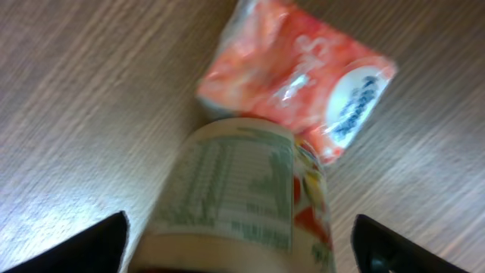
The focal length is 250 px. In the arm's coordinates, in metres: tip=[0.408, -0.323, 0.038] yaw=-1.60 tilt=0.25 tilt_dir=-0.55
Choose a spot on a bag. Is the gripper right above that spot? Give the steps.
Bag: pixel (295, 76)
Spot straight below the gripper: (230, 178)
Offset right in the picture ≈ 0.027 m
Offset up in the picture ≈ 0.057 m
Picture right, in the arm's axes = (cos(yaw), sin(yaw)) = (cos(-1.60), sin(-1.60)) = (-0.029, -1.000)
Picture up, in the arm's axes = (-sin(yaw), cos(yaw)) = (1.000, -0.029)
Move = offset right × picture right + offset up × picture up = 0.027 × (-0.029, -1.000) + 0.057 × (1.000, -0.029) = (0.056, -0.029) m
New position = tip + move = (0.408, -0.323) + (0.056, -0.029) = (0.464, -0.352) m
Distance to move = √(0.056² + (-0.029)²) = 0.063 m
Lined up (within 0.02 m)? 0.063 ≥ 0.02, so no
